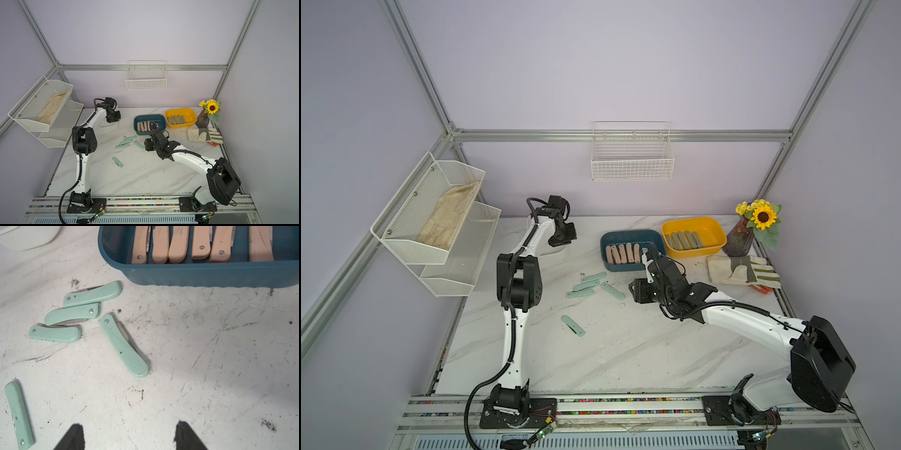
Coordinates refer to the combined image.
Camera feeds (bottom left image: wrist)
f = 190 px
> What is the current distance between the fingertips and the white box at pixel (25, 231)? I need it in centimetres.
33.9
